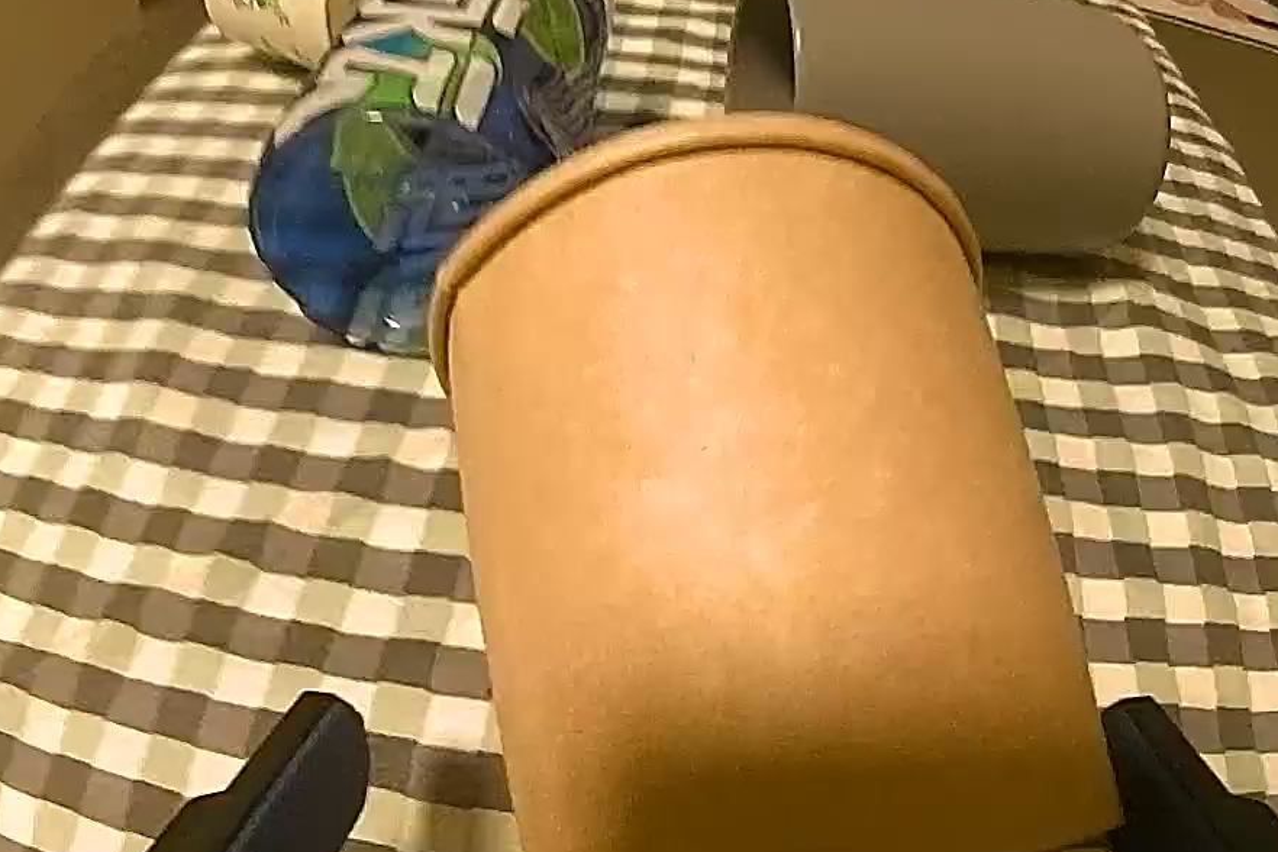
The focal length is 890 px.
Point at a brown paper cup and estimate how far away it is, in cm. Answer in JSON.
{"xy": [761, 533], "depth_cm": 8.5}
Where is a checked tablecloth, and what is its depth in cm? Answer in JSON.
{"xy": [152, 504], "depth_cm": 15.4}
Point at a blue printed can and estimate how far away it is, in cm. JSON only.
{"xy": [428, 157], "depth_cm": 14.3}
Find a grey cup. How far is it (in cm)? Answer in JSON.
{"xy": [964, 113], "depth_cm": 17.6}
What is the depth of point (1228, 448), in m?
0.20
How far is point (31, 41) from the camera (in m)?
0.92
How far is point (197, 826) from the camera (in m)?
0.07
